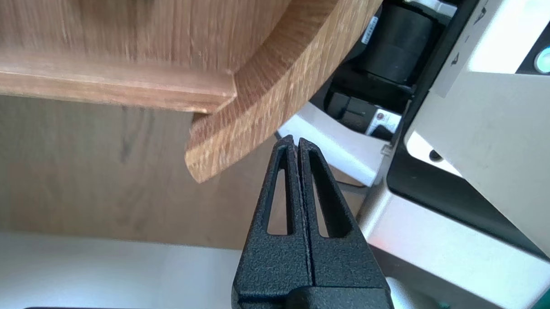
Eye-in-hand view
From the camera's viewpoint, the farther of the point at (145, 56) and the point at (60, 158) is the point at (60, 158).
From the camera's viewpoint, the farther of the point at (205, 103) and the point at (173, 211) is the point at (173, 211).
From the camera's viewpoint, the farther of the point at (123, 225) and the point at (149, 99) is the point at (123, 225).
